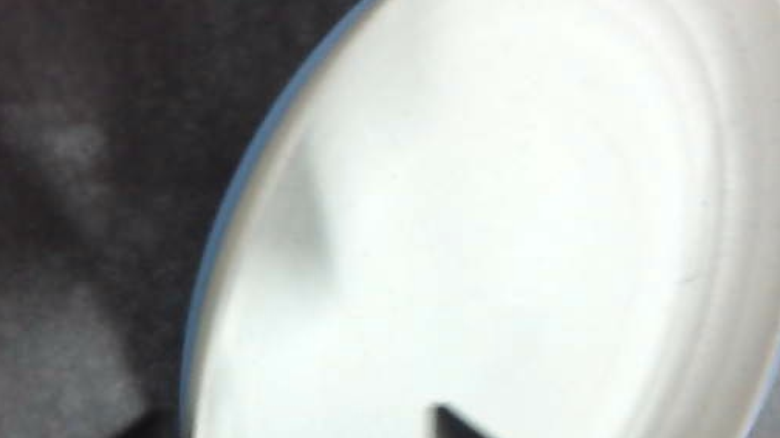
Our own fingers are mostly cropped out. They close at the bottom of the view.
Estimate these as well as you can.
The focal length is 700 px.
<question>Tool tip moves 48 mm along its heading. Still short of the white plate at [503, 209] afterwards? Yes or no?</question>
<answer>yes</answer>
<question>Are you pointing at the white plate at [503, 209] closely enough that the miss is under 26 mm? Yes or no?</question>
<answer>no</answer>
